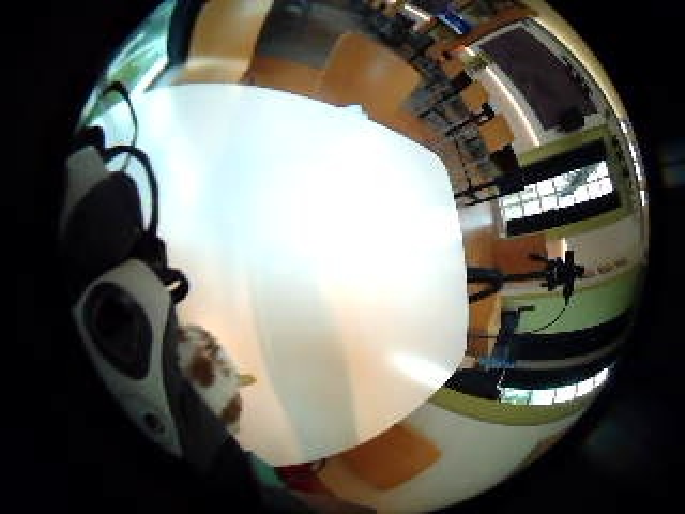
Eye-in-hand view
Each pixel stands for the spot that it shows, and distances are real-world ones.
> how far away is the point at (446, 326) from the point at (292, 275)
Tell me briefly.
Around 41.4 cm, point to point.
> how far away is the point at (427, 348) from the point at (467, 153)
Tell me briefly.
Around 349.9 cm, point to point.
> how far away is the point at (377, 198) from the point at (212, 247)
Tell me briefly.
Around 26.9 cm, point to point.
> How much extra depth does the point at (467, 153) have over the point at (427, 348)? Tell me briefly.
By about 197.7 cm.
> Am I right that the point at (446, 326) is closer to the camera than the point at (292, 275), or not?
no
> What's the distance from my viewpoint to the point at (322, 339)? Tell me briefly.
Approximately 20.9 cm.
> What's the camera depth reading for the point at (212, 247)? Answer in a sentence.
That's 15.9 cm.
